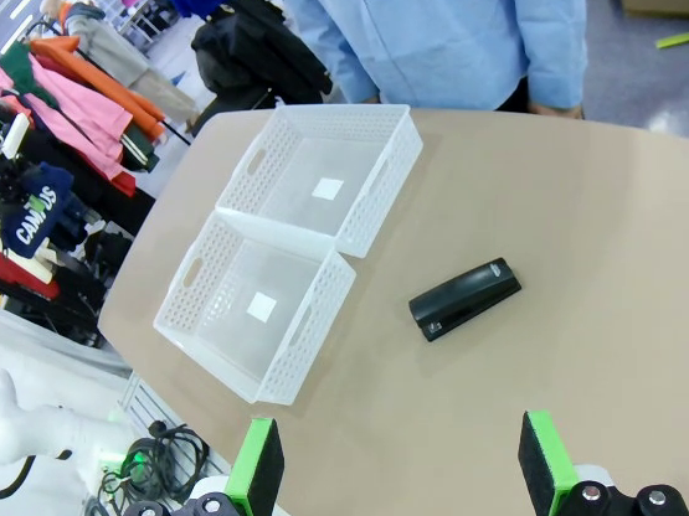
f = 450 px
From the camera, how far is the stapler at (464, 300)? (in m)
0.458 metres
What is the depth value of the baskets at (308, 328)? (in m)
0.531 metres
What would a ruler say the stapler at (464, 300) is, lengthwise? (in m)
0.112 metres
